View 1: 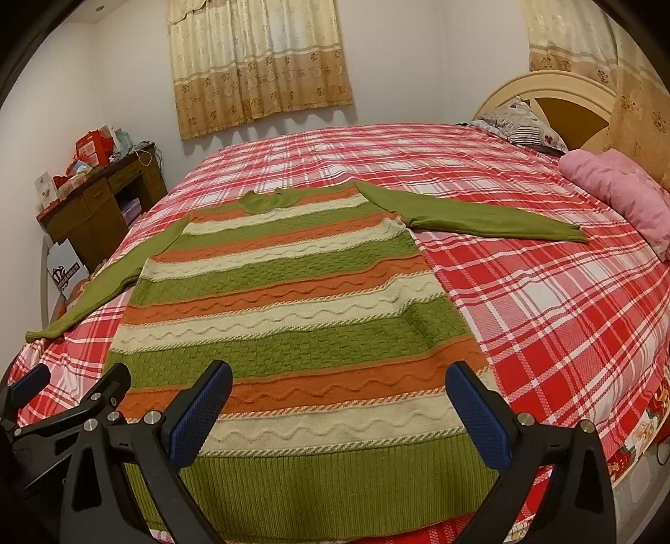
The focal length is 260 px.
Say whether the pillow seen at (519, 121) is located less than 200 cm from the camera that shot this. Yes
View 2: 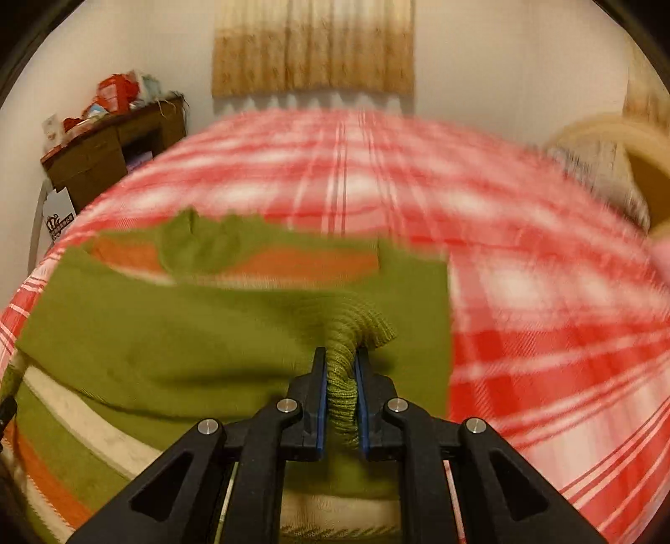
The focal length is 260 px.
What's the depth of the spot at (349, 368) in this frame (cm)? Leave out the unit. 10.2
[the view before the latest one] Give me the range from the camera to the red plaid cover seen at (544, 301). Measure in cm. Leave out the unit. 21.6
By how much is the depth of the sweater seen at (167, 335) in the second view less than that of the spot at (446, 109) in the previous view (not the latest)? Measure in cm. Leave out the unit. 167.3
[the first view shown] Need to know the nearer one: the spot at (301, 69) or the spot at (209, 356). spot at (209, 356)
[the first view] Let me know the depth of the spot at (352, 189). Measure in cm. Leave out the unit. 44.9
